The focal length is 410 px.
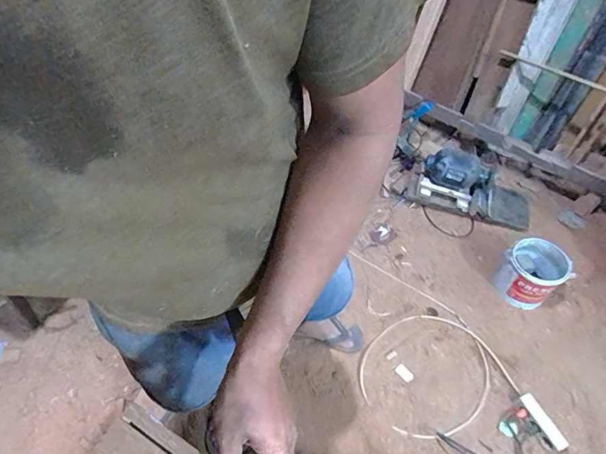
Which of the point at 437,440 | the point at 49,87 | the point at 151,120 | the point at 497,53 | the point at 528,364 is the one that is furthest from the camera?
the point at 497,53

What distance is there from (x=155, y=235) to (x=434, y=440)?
120.7 centimetres

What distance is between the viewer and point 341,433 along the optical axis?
1.18m

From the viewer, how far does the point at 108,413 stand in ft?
4.01

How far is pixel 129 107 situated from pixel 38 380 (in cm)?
144.9

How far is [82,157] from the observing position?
0.21 meters

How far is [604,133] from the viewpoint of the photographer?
6.064ft

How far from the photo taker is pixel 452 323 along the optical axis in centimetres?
145.6

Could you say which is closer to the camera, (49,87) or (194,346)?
(49,87)

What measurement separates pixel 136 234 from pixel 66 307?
4.461 ft

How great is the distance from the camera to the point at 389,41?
0.27 metres

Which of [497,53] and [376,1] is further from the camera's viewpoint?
[497,53]

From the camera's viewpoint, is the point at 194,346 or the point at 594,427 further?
the point at 594,427

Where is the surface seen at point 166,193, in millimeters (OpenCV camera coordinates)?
(-92, -22, 269)

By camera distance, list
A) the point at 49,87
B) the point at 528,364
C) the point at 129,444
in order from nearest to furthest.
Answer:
the point at 49,87
the point at 129,444
the point at 528,364

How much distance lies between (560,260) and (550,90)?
0.81m

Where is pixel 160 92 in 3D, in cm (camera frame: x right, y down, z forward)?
(-7.1, -6.7, 19.9)

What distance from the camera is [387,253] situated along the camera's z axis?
5.405 ft

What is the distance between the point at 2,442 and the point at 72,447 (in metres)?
0.22

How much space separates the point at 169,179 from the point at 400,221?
1.57 meters

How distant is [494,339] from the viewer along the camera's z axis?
1.44 m

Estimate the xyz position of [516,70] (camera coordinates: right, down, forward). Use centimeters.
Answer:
(89.2, -65.5, 176.3)

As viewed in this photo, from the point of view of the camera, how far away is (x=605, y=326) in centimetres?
148.5
